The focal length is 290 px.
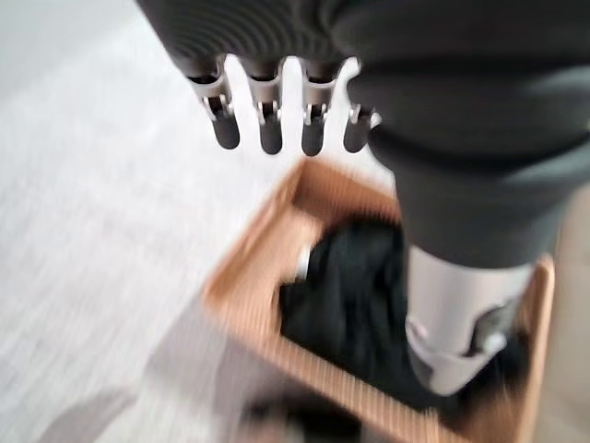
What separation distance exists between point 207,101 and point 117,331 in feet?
2.03

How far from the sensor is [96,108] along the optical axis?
85.0cm

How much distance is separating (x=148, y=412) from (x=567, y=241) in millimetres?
787

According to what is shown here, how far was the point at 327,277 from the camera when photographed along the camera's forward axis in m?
0.43

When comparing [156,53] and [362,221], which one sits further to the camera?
[156,53]

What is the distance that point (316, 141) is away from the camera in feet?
0.55

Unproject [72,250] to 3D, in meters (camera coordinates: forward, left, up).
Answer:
(0.655, 0.520, -0.027)

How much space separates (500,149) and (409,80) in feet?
0.07

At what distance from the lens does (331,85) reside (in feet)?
0.43

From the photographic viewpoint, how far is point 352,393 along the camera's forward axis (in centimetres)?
37.0

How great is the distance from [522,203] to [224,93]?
111 millimetres

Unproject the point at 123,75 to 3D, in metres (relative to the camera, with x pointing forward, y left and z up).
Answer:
(0.913, 0.562, 0.518)

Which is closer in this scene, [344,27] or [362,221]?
[344,27]

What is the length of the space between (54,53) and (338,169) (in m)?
1.11

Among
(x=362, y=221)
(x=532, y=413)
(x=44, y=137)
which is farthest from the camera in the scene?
(x=44, y=137)

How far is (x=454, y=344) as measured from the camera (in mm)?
94

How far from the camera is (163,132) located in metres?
0.82

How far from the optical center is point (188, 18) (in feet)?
0.23

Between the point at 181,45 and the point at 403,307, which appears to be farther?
the point at 403,307

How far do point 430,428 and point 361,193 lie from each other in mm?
344

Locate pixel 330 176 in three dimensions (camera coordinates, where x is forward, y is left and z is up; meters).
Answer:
(0.490, -0.050, 0.105)

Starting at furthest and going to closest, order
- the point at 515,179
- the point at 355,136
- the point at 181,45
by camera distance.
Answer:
the point at 355,136 → the point at 181,45 → the point at 515,179

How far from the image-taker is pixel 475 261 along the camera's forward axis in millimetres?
75
